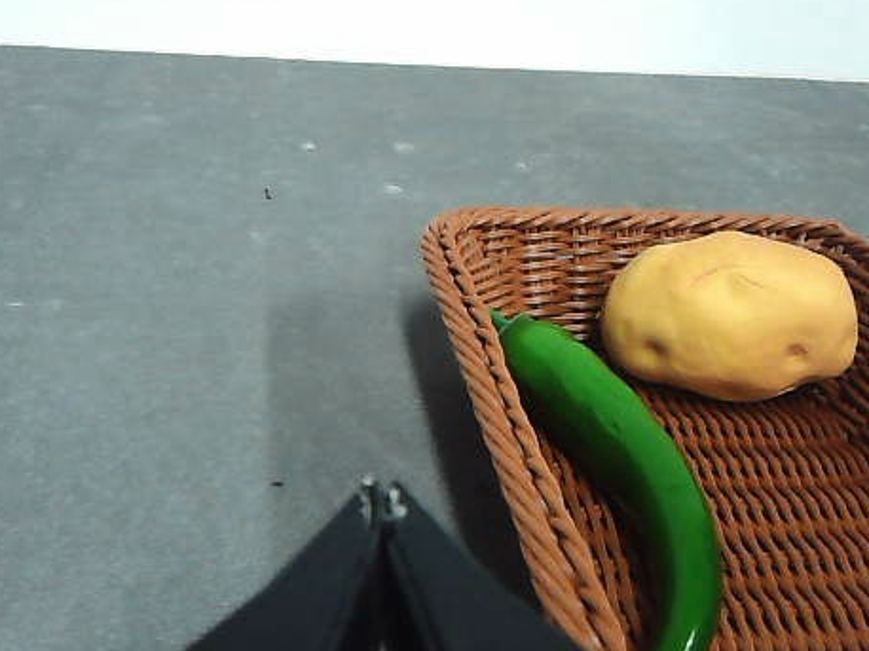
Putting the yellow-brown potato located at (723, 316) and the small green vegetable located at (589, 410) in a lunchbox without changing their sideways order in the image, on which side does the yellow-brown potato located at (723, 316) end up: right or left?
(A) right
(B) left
(A)

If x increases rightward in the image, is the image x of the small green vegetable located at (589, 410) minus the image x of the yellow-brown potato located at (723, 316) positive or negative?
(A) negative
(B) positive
(A)

